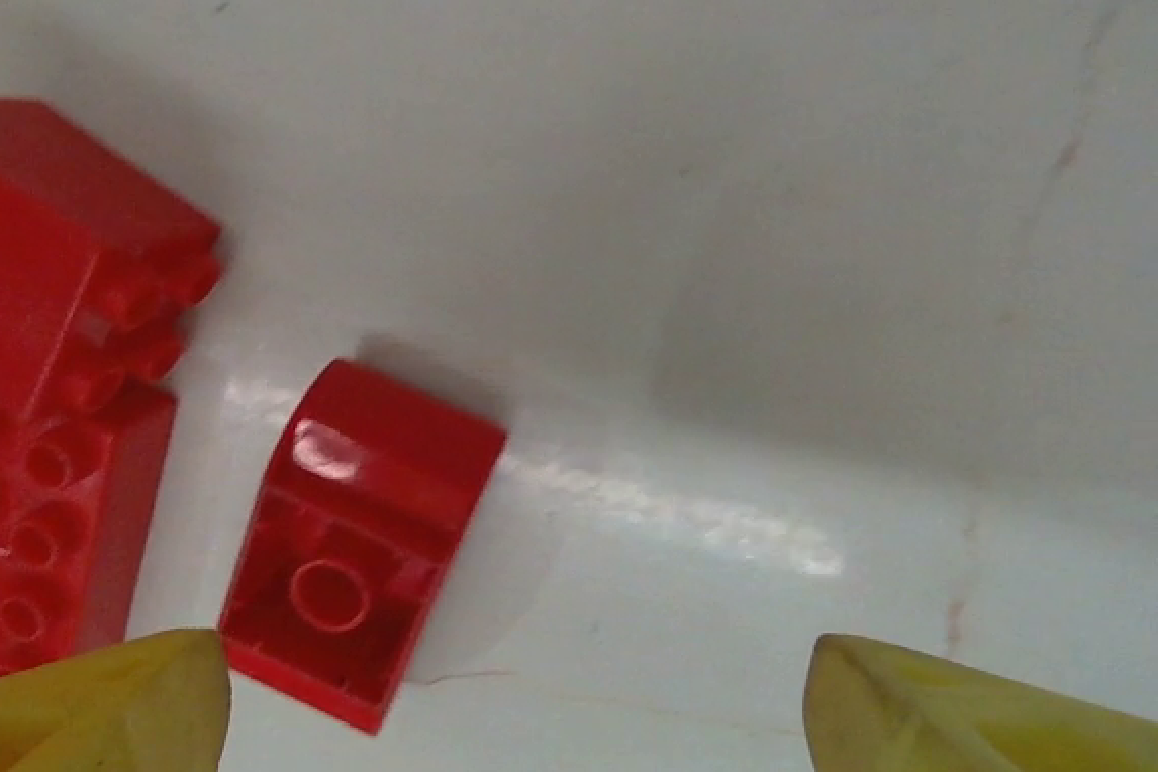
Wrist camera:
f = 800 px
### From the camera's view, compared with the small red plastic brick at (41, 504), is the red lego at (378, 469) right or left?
Right.

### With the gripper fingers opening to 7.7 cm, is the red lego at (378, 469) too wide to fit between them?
No.

